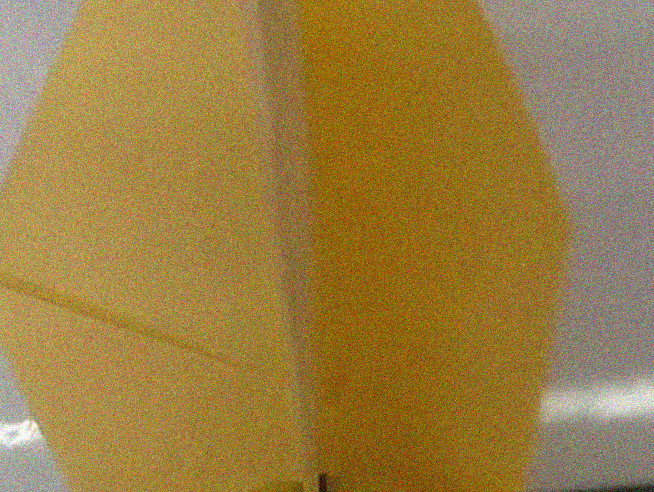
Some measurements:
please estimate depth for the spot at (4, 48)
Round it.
~13 cm
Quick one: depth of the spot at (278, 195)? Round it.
~12 cm
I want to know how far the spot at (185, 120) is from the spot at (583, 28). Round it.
~6 cm
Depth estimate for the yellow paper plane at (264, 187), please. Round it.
~12 cm
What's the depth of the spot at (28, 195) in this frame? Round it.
~13 cm
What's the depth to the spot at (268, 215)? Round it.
~12 cm
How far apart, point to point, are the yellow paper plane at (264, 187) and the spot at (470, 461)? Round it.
~5 cm
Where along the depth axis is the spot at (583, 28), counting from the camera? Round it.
~12 cm
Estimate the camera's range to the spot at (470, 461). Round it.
~12 cm
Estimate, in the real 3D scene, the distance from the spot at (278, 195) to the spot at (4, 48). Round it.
~5 cm
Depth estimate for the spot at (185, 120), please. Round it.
~12 cm
